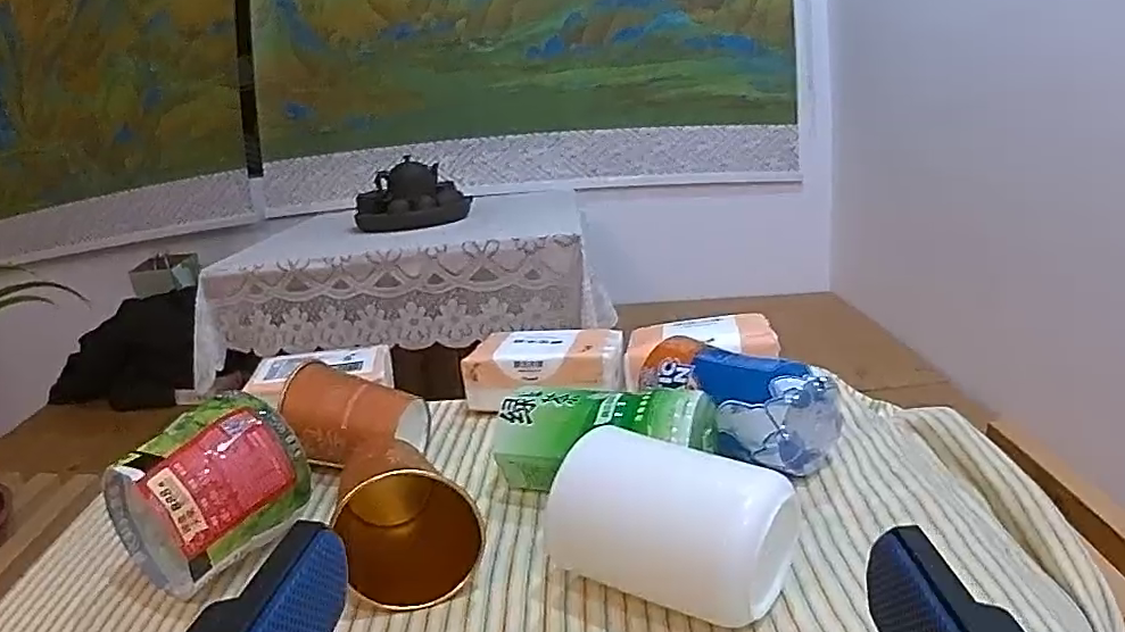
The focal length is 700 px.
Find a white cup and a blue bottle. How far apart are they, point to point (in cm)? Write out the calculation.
White cup: pixel (672, 525), depth ≈ 27.7 cm
Blue bottle: pixel (767, 406), depth ≈ 38.1 cm
Offset in the image plane ≈ 7.3 cm
Depth offset = 38.1 - 27.7 = 10.4 cm
Distance = √(offset in the image plane² + depth offset²) = √(7.3² + 10.4²) = 12.7 cm
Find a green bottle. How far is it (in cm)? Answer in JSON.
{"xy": [548, 433], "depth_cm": 38.7}
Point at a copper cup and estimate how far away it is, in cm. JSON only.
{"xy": [405, 531], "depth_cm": 34.6}
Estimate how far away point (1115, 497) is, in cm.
81.1
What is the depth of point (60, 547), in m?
0.336
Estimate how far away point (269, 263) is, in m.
1.155
